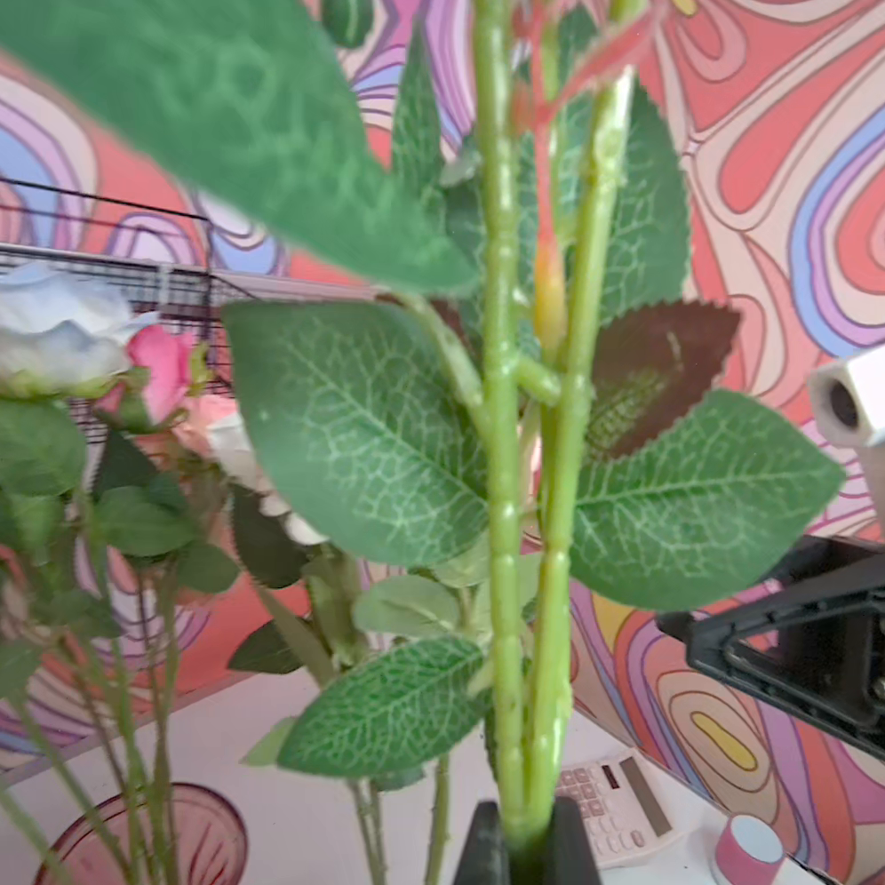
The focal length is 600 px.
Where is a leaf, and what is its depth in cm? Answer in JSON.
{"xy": [721, 521], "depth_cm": 8.4}
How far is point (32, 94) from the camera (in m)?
0.45
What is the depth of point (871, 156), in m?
0.58
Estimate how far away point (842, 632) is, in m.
0.23
